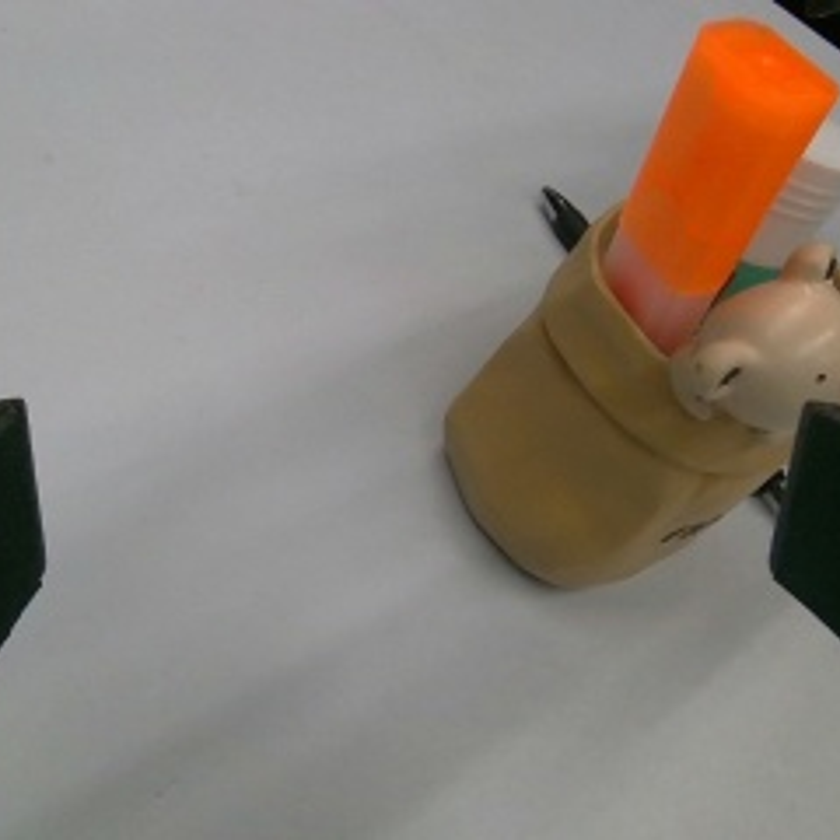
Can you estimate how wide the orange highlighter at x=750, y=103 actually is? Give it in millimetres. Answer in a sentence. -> For the orange highlighter at x=750, y=103, the width is 22 millimetres.
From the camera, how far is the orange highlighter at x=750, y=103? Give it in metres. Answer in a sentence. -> Measured from the camera, the orange highlighter at x=750, y=103 is 0.113 metres away.
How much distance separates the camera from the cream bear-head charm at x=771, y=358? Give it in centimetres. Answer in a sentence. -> The estimated depth of the cream bear-head charm at x=771, y=358 from the camera is 12.7 centimetres.
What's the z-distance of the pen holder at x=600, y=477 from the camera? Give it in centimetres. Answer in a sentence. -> The pen holder at x=600, y=477 is at a depth of 16.8 centimetres.
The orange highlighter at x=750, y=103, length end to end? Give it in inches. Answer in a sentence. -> The true length of the orange highlighter at x=750, y=103, not its pixel size, is 2.0 inches.
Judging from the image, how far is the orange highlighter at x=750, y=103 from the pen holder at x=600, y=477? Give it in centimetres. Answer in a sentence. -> The actual distance between the orange highlighter at x=750, y=103 and the pen holder at x=600, y=477 is close to 8.2 centimetres.
